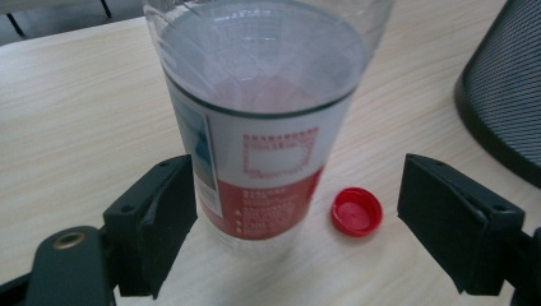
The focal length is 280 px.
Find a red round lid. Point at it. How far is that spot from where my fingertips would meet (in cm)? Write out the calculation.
Where the fingertips would meet: pixel (294, 171), depth ≈ 11.4 cm
Red round lid: pixel (355, 212), depth ≈ 19.0 cm
Ahead = object depth − fingertip depth = 19.0 − 11.4 = 7.6 cm
Right of the fingertips ≈ 4.8 cm
Down from the fingertips ≈ 3.3 cm
Straight-line distance = √(ahead² + right² + down²) = √(7.6² + 4.8² + 3.3²) = 9.6 cm
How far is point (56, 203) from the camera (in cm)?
18.4
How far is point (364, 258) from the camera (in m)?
0.174
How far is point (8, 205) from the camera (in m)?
0.182
